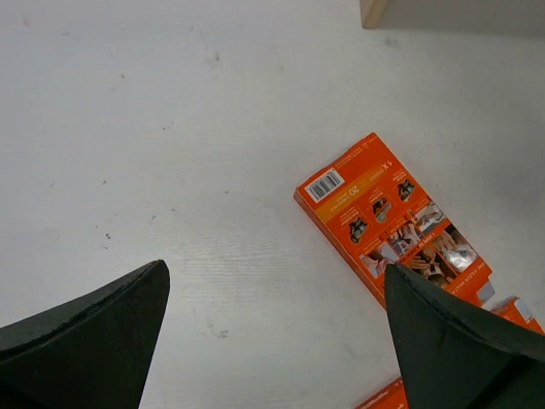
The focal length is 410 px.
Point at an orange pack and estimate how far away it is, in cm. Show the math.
Pixel: (366, 202)
Edges: (357, 273), (437, 205)
Apparent size = sqrt((437 - 357)^2 + (273 - 205)^2) = 105 px
Actual size ≈ 10.2 cm
Depth = focal length * actual size / apparent size = 410 * 10.2 / 105 = 39.8 cm
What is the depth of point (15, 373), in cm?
6.6
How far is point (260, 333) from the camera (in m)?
0.360
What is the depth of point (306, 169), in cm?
40.1
